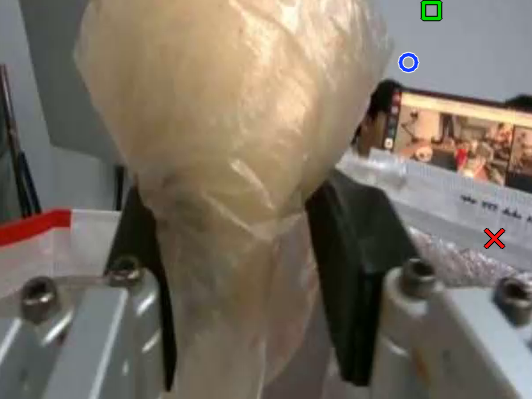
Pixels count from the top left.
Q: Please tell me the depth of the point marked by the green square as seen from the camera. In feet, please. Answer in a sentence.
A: Along the camera's viewing axis, the point marked by the green square is 10.5 ft out.
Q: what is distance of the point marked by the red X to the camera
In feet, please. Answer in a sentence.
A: The z-distance from the camera to the point marked by the red X is 0.7 ft.
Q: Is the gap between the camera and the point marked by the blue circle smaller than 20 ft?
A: yep
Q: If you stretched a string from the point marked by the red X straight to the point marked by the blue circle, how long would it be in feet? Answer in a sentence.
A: Going straight from the point marked by the red X to the point marked by the blue circle covers 10.7 ft.
